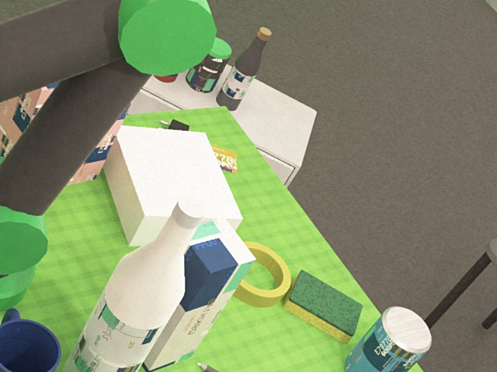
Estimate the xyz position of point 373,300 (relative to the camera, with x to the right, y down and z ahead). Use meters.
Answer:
(0.372, 0.341, 2.766)

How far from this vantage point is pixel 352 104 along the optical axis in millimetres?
3519

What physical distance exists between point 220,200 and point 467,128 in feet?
8.721

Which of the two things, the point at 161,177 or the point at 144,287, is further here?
the point at 161,177

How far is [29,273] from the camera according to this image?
3.612 feet

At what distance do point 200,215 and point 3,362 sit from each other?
1.006 ft

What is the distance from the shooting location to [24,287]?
1086mm

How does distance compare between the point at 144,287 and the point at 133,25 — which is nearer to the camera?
the point at 133,25

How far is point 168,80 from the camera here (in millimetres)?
2269

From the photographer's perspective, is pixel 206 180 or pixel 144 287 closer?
pixel 144 287

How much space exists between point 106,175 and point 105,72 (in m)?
0.443

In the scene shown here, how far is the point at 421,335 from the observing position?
1.206 meters

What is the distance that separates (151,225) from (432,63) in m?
3.029

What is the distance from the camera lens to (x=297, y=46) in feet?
11.959

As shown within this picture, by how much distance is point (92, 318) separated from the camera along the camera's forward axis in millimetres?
998

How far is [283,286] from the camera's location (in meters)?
1.291

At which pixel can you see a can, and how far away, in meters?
(390, 343), 1.186 meters

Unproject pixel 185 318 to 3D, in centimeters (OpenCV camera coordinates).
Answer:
(-7.1, 15.1, 105.5)

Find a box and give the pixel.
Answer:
(161, 177)
